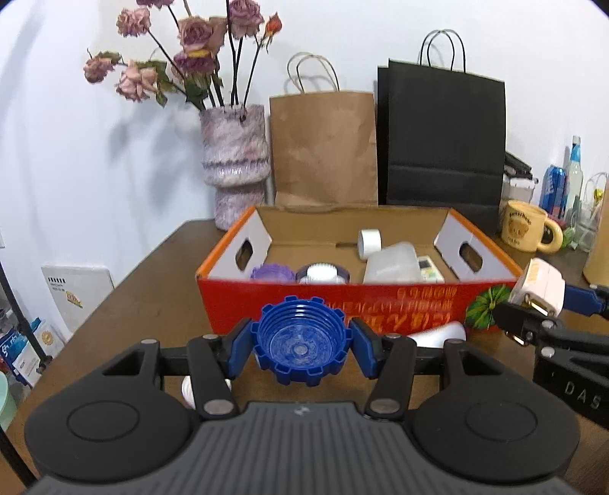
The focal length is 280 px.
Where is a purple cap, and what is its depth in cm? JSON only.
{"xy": [271, 272], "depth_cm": 35.6}
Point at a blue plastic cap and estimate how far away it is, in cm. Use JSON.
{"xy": [301, 337], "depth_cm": 14.6}
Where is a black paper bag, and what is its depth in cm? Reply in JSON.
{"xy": [447, 117], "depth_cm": 43.1}
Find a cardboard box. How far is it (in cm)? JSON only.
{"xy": [295, 238], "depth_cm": 47.2}
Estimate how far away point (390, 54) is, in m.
0.474
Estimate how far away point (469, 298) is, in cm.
23.6
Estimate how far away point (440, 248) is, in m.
0.431
